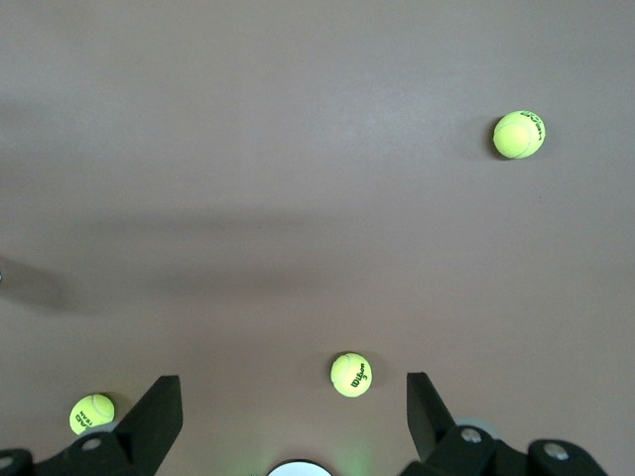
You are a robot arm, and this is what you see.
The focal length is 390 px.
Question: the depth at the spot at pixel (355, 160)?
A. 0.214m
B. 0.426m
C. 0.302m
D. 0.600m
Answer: D

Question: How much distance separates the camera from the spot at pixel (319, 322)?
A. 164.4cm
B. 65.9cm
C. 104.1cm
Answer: B

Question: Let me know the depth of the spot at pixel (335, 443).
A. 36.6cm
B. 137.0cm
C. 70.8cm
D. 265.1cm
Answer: C

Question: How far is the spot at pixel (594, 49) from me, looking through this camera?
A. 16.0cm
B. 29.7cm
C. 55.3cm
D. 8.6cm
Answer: C

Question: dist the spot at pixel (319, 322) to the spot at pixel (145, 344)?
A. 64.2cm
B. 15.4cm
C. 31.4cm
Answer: C

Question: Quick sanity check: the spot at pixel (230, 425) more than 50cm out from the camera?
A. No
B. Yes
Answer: B

